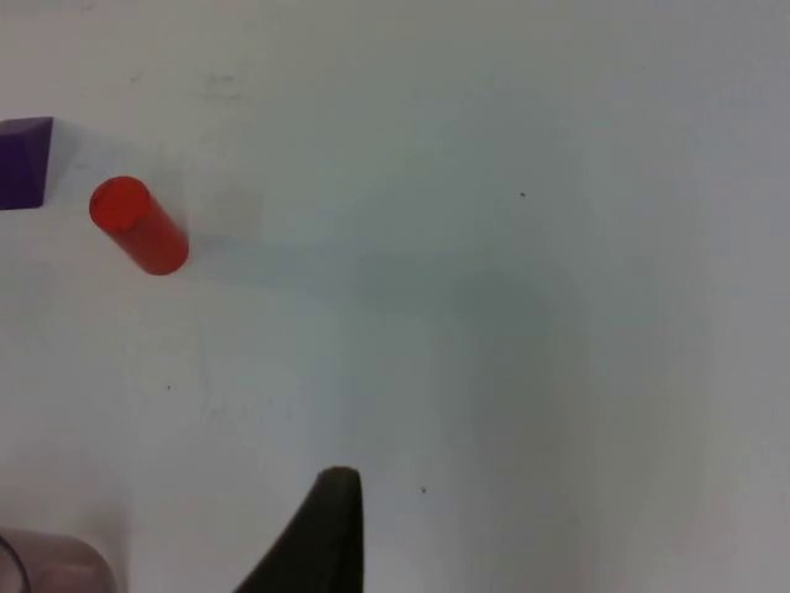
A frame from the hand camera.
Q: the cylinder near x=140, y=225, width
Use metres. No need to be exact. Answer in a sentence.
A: The cylinder near x=140, y=225 is roughly 0.03 m across.
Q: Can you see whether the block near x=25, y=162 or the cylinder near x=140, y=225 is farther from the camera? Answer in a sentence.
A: Checking the block near x=25, y=162 against the cylinder near x=140, y=225, the farther from the camera turns out to be the block.
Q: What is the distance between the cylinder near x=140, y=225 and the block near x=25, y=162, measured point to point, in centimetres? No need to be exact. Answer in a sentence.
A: Going straight from the cylinder near x=140, y=225 to the block near x=25, y=162 covers 10 cm.
